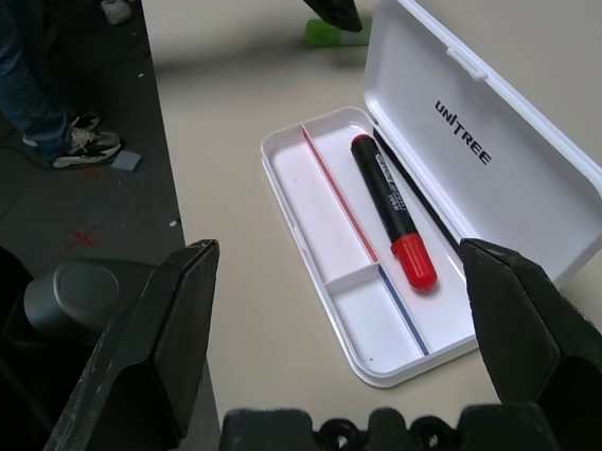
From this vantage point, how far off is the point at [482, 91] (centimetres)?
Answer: Roughly 20.3 cm
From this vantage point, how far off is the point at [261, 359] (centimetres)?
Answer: Roughly 23.1 cm
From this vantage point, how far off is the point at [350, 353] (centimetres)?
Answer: Roughly 21.9 cm
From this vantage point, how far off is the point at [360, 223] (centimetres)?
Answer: Roughly 26.8 cm
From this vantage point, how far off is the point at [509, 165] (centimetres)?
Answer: Roughly 20.1 cm
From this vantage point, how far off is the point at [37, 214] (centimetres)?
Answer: Roughly 136.2 cm
